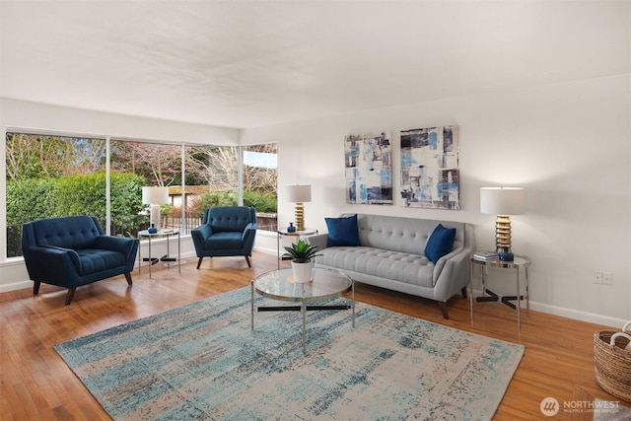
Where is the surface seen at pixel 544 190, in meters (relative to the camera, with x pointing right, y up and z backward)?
(2.33, 0.20, -3.65)

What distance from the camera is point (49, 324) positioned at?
3398 mm

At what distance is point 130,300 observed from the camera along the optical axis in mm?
4082

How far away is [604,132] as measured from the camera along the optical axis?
3.29 metres

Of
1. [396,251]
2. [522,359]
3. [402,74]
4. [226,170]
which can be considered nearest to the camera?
[522,359]

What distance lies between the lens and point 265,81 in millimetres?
3479

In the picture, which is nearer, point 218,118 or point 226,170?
point 218,118

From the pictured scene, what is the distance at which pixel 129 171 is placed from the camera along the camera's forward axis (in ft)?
18.7

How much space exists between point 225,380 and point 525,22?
118 inches

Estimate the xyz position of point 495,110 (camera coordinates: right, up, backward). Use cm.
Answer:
(197, 109, -393)

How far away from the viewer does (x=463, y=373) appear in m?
2.52

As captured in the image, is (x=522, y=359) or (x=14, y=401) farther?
(x=522, y=359)

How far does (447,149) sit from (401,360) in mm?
2613

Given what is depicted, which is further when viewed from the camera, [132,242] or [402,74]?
[132,242]

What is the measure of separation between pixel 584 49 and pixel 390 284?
8.58ft

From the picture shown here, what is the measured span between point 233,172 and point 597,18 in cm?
593

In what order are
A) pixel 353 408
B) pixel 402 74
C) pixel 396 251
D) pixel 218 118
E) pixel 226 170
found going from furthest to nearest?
1. pixel 226 170
2. pixel 218 118
3. pixel 396 251
4. pixel 402 74
5. pixel 353 408

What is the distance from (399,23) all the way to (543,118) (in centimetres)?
229

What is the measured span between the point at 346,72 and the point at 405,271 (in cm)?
206

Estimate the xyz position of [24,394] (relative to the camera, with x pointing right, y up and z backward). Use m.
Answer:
(-1.86, -1.18, -2.30)

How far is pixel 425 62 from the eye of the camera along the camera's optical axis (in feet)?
9.66

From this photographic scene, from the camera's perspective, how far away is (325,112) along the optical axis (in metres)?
5.18

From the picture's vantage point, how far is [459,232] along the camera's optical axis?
411 cm
